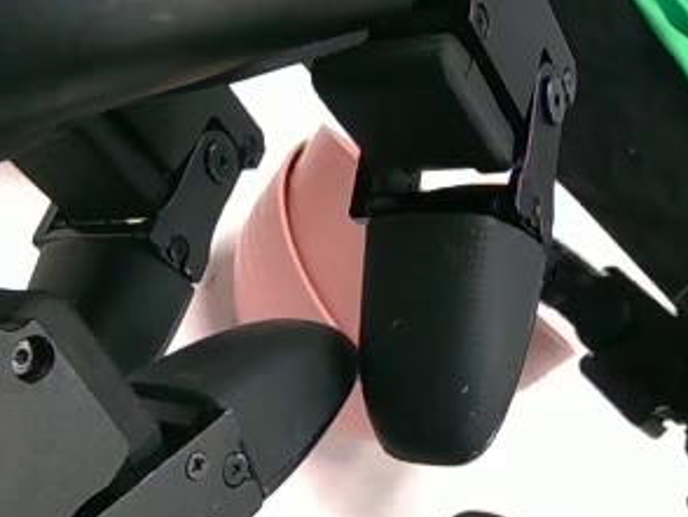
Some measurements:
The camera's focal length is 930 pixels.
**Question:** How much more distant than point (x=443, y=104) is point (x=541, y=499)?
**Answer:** 0.281 m

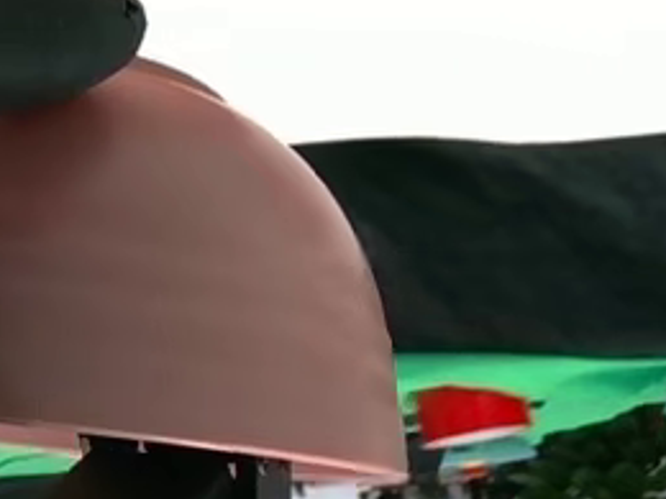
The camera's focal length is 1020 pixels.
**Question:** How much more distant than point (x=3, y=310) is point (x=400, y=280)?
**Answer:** 0.694 m

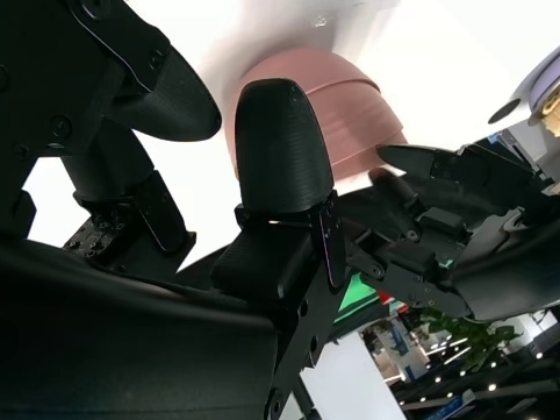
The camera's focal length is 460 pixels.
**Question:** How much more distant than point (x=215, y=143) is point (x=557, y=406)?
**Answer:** 4.080 m

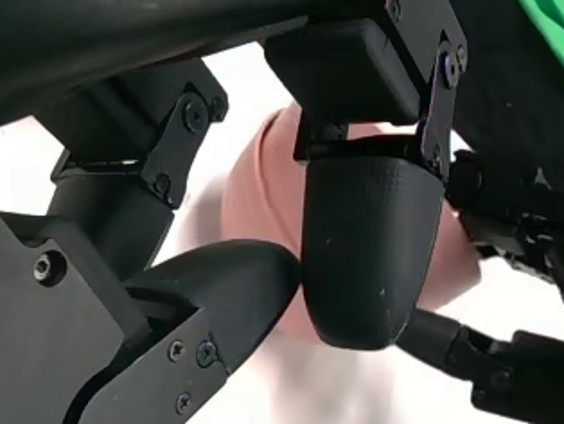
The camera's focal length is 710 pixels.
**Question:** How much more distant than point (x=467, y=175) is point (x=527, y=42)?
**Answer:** 0.548 m

